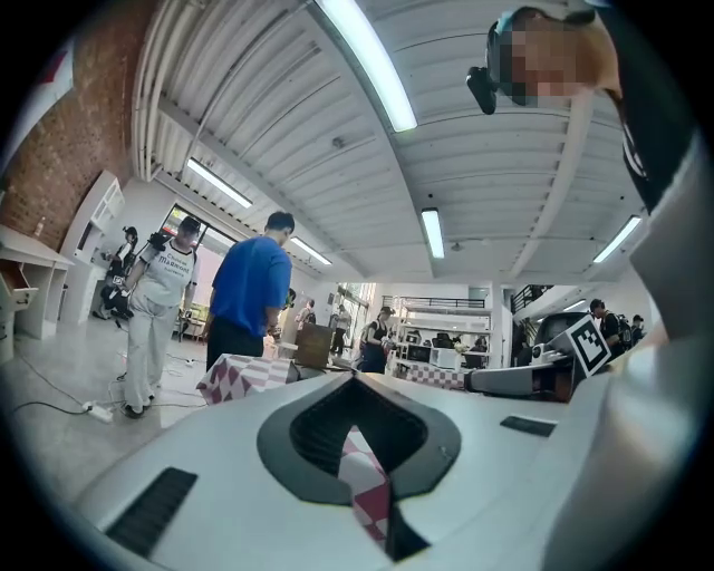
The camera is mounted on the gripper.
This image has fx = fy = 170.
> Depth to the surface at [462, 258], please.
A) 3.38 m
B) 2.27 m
A
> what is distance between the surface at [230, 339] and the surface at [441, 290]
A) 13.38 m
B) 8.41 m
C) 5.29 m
C
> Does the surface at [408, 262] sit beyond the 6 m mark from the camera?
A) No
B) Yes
A
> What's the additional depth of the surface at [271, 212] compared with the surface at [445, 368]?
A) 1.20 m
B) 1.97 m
A
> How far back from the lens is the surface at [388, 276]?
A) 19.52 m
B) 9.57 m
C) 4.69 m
C
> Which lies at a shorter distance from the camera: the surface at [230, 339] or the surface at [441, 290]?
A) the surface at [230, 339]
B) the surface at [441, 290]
A
